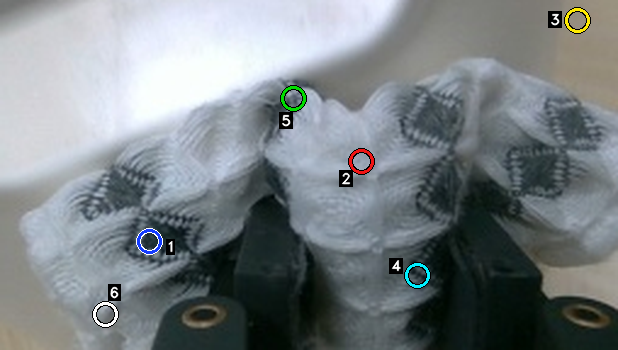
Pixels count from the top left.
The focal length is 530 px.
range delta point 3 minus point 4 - 0.127 meters
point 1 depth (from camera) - 0.088 meters
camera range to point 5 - 0.088 meters
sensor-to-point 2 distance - 0.078 meters
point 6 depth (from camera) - 0.089 meters
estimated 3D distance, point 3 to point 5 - 0.168 meters
